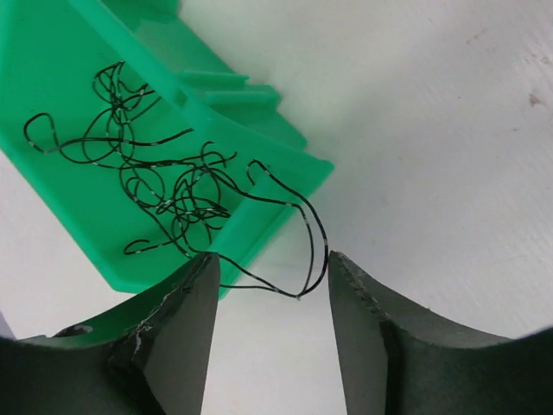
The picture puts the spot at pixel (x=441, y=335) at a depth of 0.065m.
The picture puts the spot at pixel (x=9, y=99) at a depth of 0.221m.
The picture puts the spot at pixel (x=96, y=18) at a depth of 0.164m.
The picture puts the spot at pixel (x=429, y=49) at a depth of 0.173m.
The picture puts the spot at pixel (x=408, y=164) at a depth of 0.190m.
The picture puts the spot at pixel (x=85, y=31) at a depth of 0.224m.
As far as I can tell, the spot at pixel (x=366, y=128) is 0.196m from the camera.
